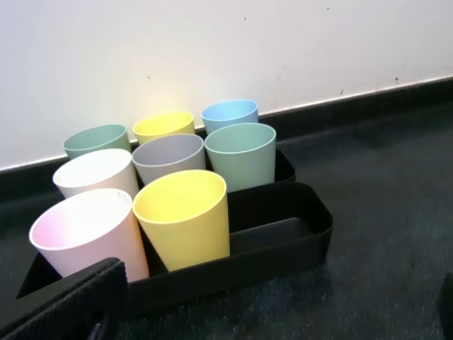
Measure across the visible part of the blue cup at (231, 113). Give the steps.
Physical size ≈ 7.4 cm
Edge pixels: (202, 120), (258, 107)
Apparent size = √((258 - 202)² + (120 - 107)²) = 57 px
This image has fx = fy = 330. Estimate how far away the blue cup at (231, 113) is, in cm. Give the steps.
Distance = focal length · physical size / apparent size = 330 · 7.4 / 57 = 42.8 cm
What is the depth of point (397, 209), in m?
0.35
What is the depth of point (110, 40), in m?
0.40
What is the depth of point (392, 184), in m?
0.39
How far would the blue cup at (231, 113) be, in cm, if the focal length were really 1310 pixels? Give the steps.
Distance = focal length · physical size / apparent size = 1310 · 7.4 / 57 = 170.1 cm
